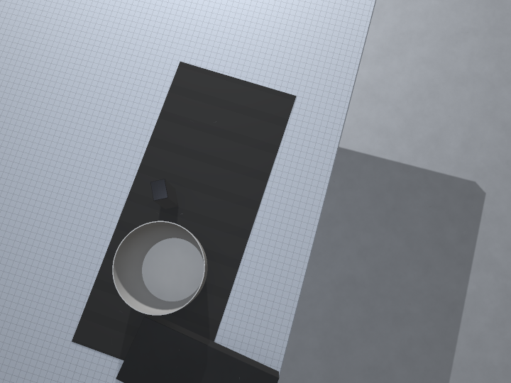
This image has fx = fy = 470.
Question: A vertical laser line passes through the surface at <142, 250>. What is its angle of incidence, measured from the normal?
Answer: 76°

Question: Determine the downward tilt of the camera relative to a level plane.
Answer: 79°

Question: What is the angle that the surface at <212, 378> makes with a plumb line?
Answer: 90°

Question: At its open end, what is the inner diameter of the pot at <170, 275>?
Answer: 6 in

